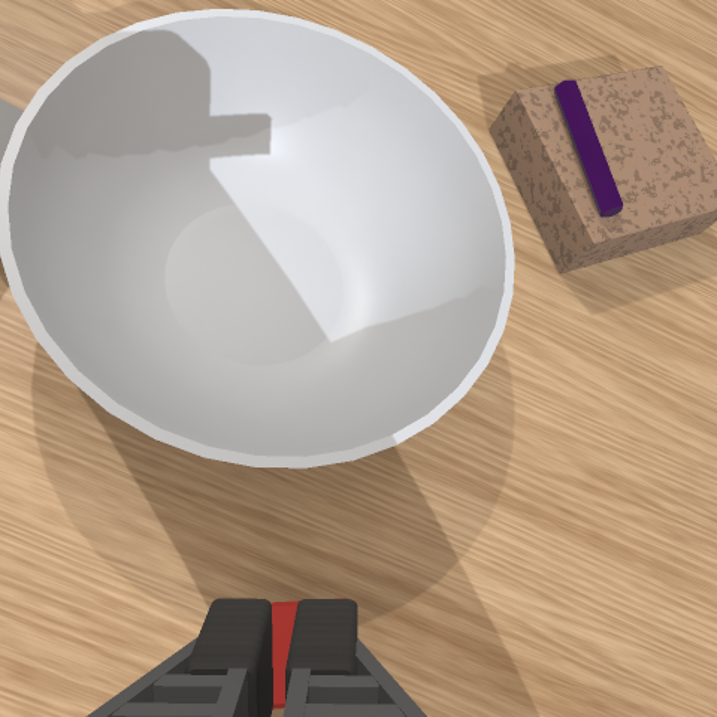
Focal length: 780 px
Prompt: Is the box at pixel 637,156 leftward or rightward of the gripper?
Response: right

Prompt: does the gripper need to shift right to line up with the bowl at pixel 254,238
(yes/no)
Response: no

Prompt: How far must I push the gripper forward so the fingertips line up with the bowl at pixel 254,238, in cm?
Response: 18.4 centimeters

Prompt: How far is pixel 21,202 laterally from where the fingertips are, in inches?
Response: 3.3 inches to the left

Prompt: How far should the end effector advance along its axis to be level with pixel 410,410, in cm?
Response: 13.2 centimeters

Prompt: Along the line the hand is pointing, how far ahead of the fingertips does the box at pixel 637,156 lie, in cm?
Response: 22.5 centimeters

